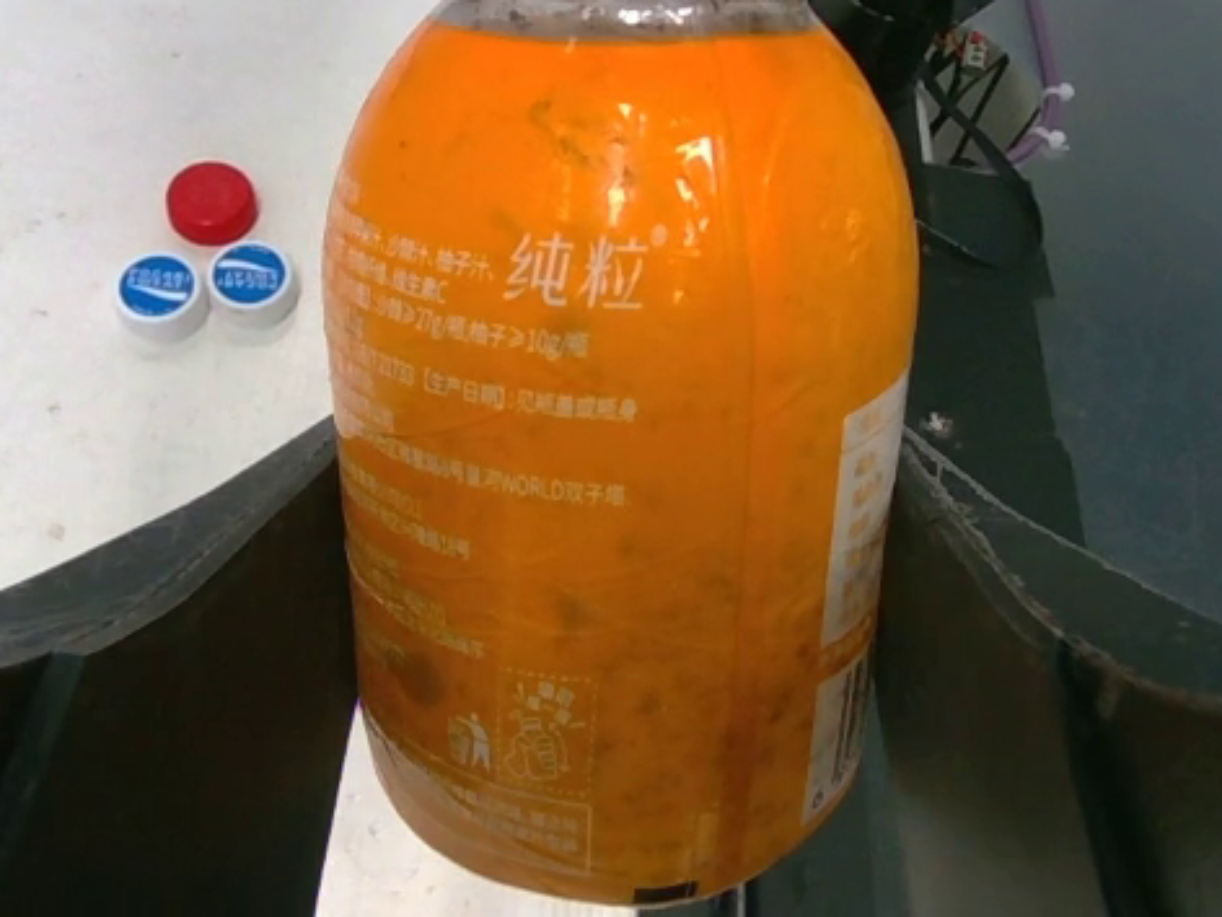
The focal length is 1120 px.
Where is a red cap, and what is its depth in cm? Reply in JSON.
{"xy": [211, 203], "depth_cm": 41.4}
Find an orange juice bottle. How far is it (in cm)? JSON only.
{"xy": [622, 237], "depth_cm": 9.1}
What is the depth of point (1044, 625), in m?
0.080
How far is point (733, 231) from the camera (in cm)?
9.2
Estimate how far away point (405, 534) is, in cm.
10.6
